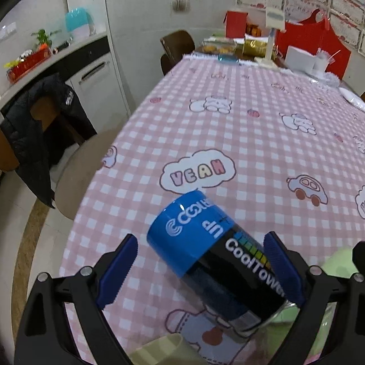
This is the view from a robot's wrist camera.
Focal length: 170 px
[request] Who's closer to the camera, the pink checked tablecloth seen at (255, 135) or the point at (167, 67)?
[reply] It's the pink checked tablecloth seen at (255, 135).
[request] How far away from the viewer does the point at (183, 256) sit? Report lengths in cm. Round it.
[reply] It's 11 cm away.
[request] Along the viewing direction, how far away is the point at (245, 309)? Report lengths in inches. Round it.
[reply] Looks like 3 in.
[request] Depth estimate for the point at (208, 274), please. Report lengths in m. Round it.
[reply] I'd estimate 0.10 m.
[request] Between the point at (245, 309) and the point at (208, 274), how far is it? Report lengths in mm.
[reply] 35 mm
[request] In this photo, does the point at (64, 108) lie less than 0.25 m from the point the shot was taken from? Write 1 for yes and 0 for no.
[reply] 0
